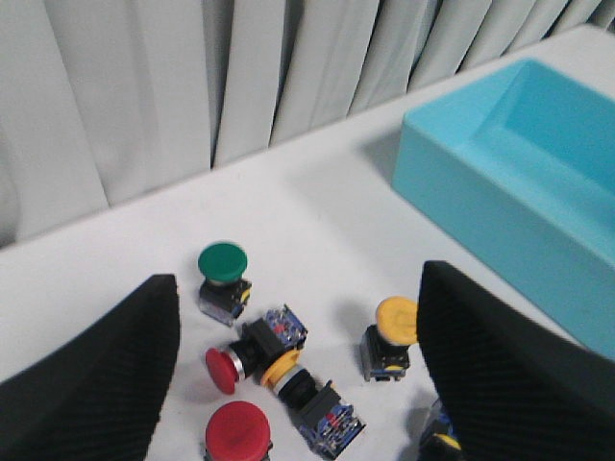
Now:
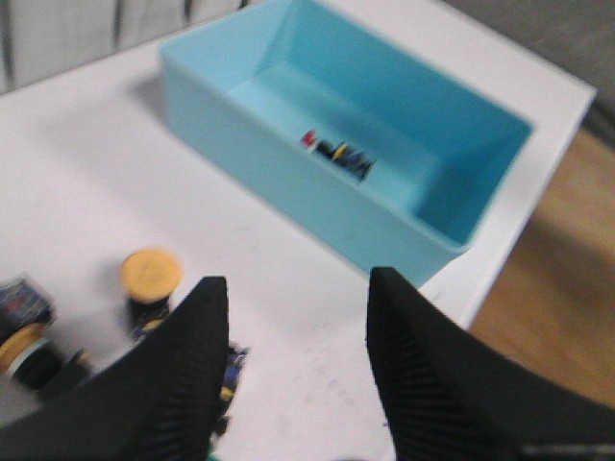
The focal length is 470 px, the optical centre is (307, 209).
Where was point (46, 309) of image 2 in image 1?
[303, 337]
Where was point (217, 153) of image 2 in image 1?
[441, 212]
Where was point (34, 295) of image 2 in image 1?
[294, 322]
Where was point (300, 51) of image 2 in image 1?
[520, 116]
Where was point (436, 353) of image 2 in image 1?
on the gripper
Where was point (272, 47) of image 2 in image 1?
[492, 112]
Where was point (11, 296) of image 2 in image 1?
[278, 319]
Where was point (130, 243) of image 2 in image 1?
[361, 287]
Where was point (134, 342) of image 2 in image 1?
[367, 381]
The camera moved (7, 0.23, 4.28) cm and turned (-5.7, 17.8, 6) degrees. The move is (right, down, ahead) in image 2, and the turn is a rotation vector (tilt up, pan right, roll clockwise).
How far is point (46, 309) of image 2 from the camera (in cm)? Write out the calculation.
In image 1: (303, 337)
Lens distortion: small
Corrected for the turn = (303, 337) rotated by (5.7, -17.8, -6) degrees = (165, 300)
Disparity in x = 165 - 46 = 119 px
Pixels from centre = 165 - 307 = -142 px
Depth = (focal length · move right - pixels from centre · move ahead) / disparity = (470 · 7 - (-142) · 4.28) / 119 = (3290 - (-607.76)) / 119 = 3897.76 / 119 = 32.8 cm
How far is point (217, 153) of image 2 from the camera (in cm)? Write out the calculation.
In image 1: (441, 212)
Lens distortion: small
Corrected for the turn = (441, 212) rotated by (5.7, -17.8, -6) degrees = (289, 160)
Disparity in x = 289 - 217 = 72 px
Pixels from centre = 289 - 307 = -18 px
Depth = (focal length · move right - pixels from centre · move ahead) / disparity = (470 · 7 - (-18) · 4.28) / 72 = (3290 - (-77.04)) / 72 = 3367.04 / 72 = 46.8 cm
